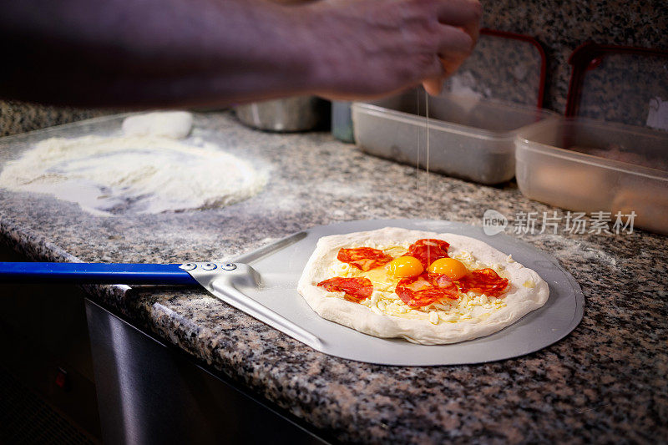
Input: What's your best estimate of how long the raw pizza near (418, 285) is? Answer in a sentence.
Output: I'd put the raw pizza near (418, 285) at 27.6 centimetres.
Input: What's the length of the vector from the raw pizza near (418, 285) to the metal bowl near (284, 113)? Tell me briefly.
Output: Around 64.5 centimetres.
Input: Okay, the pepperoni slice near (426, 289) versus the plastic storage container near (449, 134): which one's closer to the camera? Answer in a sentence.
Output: The pepperoni slice is nearer the lens.
